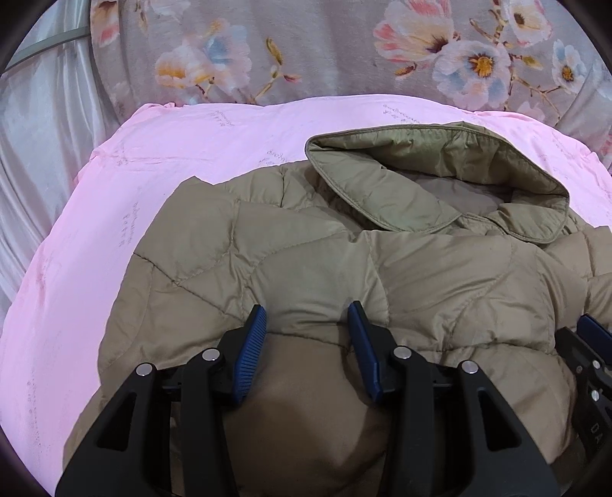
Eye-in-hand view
Question: Judging from the image, how far is pixel (477,255) from the quilted jacket located at (325,268), in centimetres? Return JSON.
Answer: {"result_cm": 8.8}

Question: Judging from the image, how far is the pink sheet located at (172,161) from pixel (139,303), in centimetres? Return JSON.
Answer: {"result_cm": 28.2}

Question: Judging from the image, how far is pixel (276,197) from pixel (306,123), in centimetres? Return JSON.
Answer: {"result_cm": 24.6}

Question: Judging from the image, how far is pixel (206,326) from pixel (383,252), in centimetres? Return JSON.
Answer: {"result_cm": 10.6}

Question: Tell me how far into the scene pixel (383,252) sits, measured from the camera. (Unit: centimetres) Return JSON.
Answer: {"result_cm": 13.2}

Question: depth from camera for the quilted jacket located at (325,268)
(Unit: centimetres) Return JSON.
Answer: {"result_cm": 12.5}

